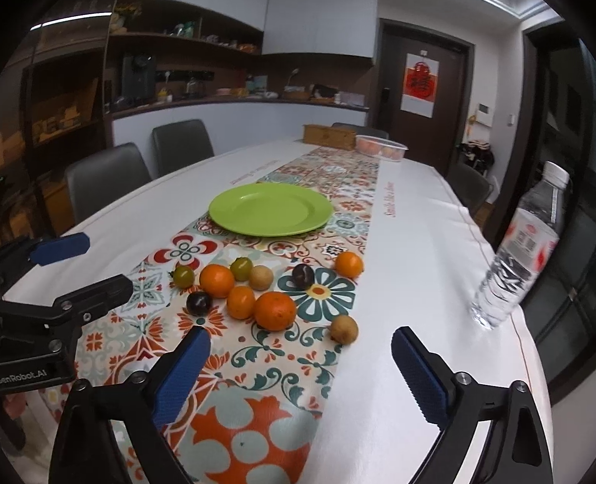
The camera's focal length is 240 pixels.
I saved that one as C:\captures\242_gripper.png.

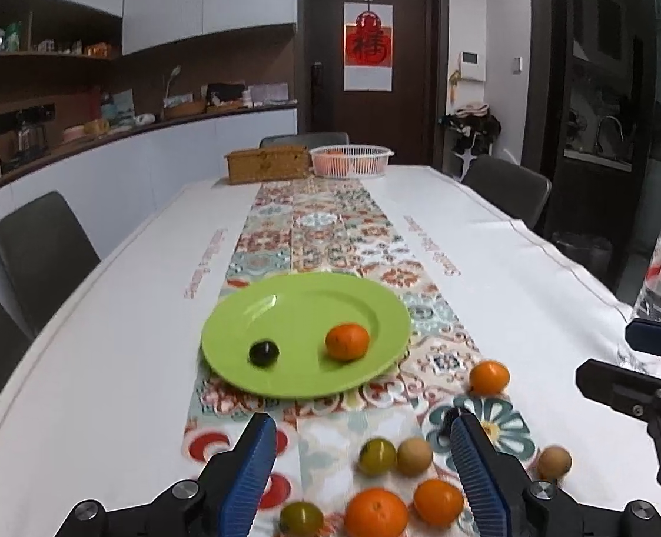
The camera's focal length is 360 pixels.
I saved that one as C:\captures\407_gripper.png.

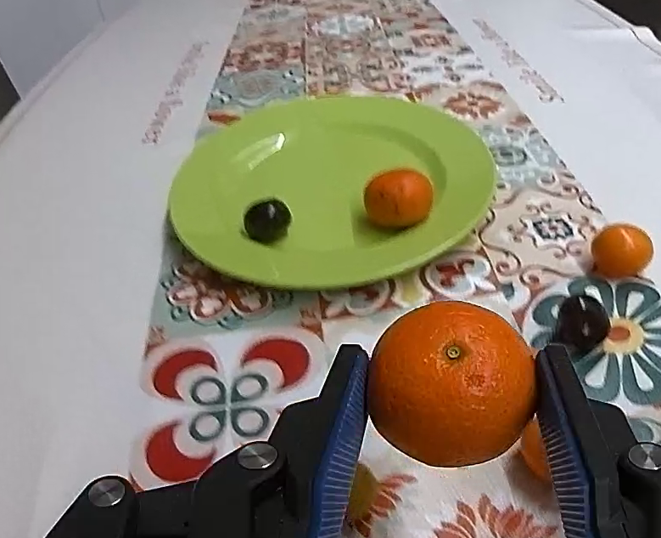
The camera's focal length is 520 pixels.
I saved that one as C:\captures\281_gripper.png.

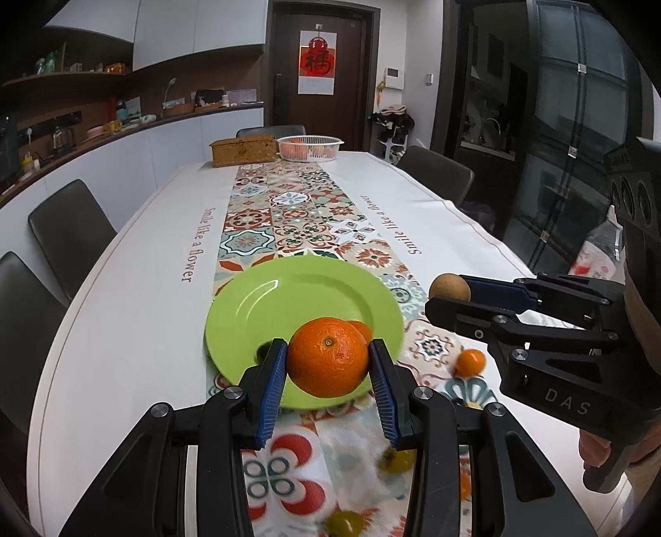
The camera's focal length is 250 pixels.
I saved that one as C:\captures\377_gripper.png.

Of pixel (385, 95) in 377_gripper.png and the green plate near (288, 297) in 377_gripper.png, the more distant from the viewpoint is pixel (385, 95) in 377_gripper.png.
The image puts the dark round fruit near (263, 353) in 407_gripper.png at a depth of 32 centimeters.
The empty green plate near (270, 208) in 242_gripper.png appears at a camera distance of 43 centimeters.
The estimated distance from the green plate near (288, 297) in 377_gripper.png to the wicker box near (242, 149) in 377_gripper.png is 78 centimeters.
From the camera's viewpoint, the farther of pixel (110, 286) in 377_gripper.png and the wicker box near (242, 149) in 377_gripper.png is the wicker box near (242, 149) in 377_gripper.png.
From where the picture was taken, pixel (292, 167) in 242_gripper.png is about 71 centimeters away.
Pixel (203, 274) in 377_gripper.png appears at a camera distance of 35 centimeters.
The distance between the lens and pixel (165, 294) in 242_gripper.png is 24 centimeters.
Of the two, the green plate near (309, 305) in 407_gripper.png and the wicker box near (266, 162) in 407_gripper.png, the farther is the wicker box.
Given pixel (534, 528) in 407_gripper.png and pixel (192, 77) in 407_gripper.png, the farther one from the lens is pixel (192, 77) in 407_gripper.png.
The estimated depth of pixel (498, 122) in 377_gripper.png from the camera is 197 centimeters.
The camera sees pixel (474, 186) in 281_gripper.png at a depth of 32 centimeters.
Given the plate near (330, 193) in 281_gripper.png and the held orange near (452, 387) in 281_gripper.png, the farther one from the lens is the plate.
